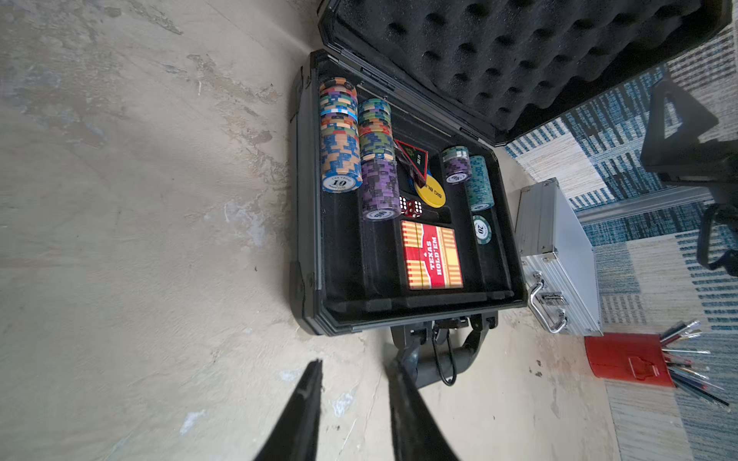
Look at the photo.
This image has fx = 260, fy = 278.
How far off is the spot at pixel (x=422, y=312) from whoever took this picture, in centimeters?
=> Roughly 21.7 centimeters.
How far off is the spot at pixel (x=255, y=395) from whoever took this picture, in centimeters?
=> Roughly 17.2 centimeters.
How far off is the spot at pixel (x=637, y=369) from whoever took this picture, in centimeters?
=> Roughly 50.3 centimeters.
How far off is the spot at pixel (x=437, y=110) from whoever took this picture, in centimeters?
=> Roughly 29.9 centimeters.
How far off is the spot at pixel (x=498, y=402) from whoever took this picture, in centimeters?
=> Roughly 32.7 centimeters.
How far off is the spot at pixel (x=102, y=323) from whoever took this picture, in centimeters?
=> Roughly 13.8 centimeters.
